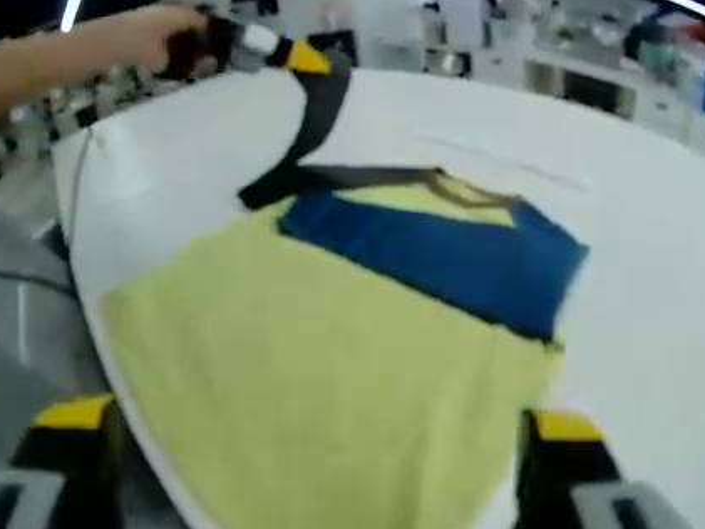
the spot at (275,42) vs the spot at (446,159) nearer	the spot at (275,42)
range to the blue panel at (449,255)	33cm
the blue panel at (449,255) / the spot at (446,159) distance	24cm
the spot at (300,524) depth (from camera)	16cm
measured distance the spot at (300,35) to the spot at (300,524)	329cm
